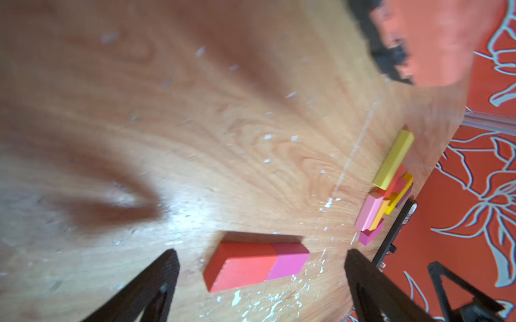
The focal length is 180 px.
What is the lateral distance, with direction, from the gripper tips to the red block @ (240, 264), in cm? Just the number. Use signs: + is right.
-1.5

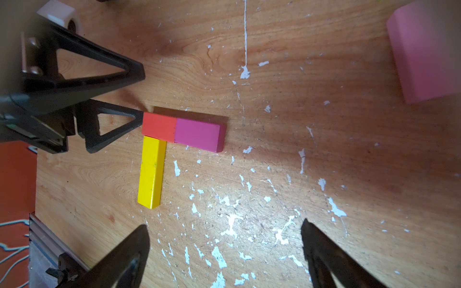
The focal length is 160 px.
What is the lateral distance, with direction, from the gripper tips to the magenta block @ (202, 135), in cm? Just the number. Count right as positive.
-2.8

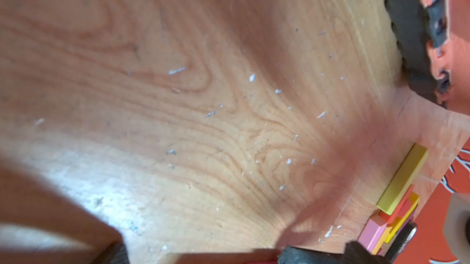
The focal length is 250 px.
What is the lateral distance, with direction, from the gripper tips to the magenta rectangular block @ (375, 227), in cm? Just the number. Positive means right.
17.9

